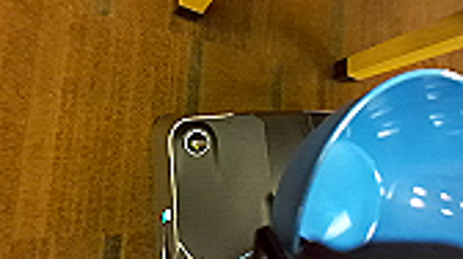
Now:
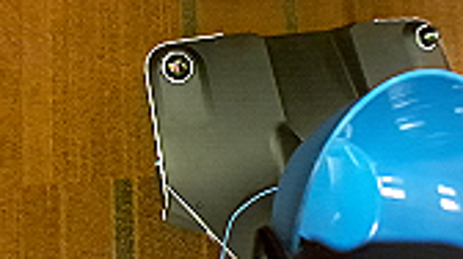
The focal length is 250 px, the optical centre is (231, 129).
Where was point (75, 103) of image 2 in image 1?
[78, 160]
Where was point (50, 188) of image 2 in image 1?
[40, 243]
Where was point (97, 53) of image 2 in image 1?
[105, 114]
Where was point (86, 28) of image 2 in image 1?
[97, 89]
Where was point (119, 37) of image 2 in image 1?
[128, 100]
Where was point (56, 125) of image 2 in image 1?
[55, 180]
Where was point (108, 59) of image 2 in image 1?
[115, 121]
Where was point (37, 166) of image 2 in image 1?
[29, 221]
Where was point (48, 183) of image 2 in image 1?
[38, 238]
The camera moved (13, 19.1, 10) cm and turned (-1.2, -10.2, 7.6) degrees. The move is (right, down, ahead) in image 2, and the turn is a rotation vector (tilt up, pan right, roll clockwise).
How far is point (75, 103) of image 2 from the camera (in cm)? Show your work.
Match in image 1: (78, 160)
Lens distortion: small
Corrected for the turn = (78, 160) rotated by (1.2, 10.2, -7.6) degrees = (138, 168)
Parallax in y = 168 − 103 = 65 px
Pixels from centre = 168 − 129 = 39 px
Depth = (focal length × move down − pixels from centre × move ahead) / parallax = (250 × 19.1 − 39 × 10) / 65 = (4775 − 390) / 65 = 4385 / 65 = 67.5 cm
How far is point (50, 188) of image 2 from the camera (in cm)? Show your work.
Match in image 1: (40, 243)
Lens distortion: small
Corrected for the turn = (40, 243) rotated by (1.2, 10.2, -7.6) degrees = (118, 244)
Parallax in x = 118 − 50 = 68 px
Pixels from centre = 118 − 231 = -113 px
Depth = (focal length × move right − pixels from centre × move ahead) / parallax = (250 × 13 − (-113) × 10) / 68 = (3250 − (-1130)) / 68 = 4380 / 68 = 64.4 cm
